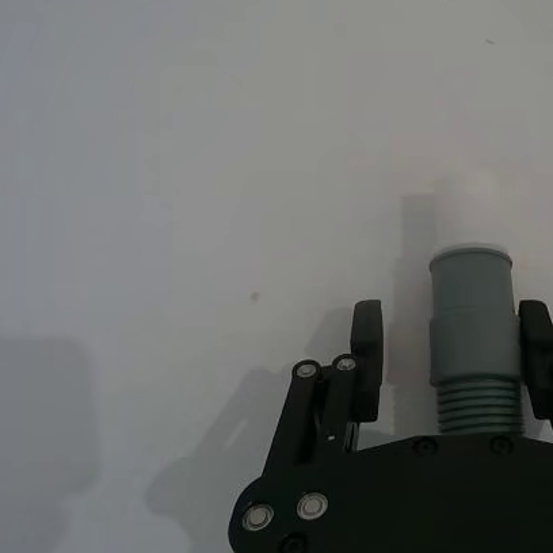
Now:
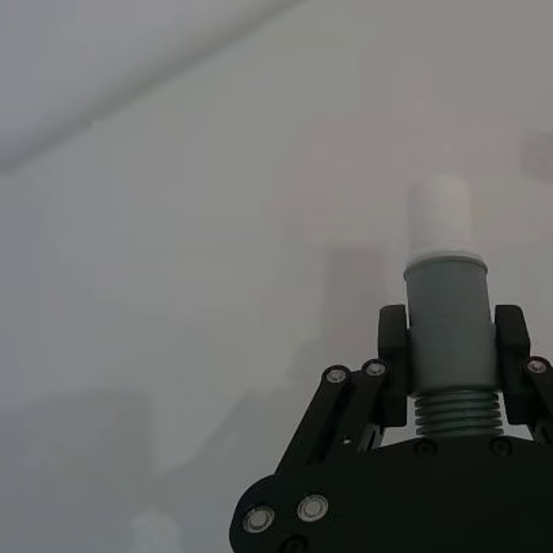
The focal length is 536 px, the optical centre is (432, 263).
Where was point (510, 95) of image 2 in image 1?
[505, 2]
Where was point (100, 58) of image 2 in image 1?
out of view
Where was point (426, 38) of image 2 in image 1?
out of view
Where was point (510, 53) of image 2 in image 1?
out of view
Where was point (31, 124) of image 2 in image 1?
out of view
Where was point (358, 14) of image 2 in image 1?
out of view
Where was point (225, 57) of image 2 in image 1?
out of view
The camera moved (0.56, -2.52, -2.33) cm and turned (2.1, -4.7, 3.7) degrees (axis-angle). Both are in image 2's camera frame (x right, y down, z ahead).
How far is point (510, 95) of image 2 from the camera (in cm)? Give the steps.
Same point in image 1: (505, 2)
Lens distortion: small
Without the rotation = (505, 2) rotated by (-2.1, 4.7, -3.7) degrees = (532, 17)
Disparity in y = 17 - 95 = -78 px
Pixels from centre = 17 - 263 = -246 px
Depth = (focal length * move down - pixels from centre * move ahead) / disparity = (536 * (-2.52) - (-246) * (-2.33)) / (-78) = (-1350.72 - 573.18) / (-78) = -1923.9 / (-78) = 24.7 cm
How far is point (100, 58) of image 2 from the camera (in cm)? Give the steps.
Same point in image 1: out of view, so can't triangulate
Depth by eye ~ 23.0 cm
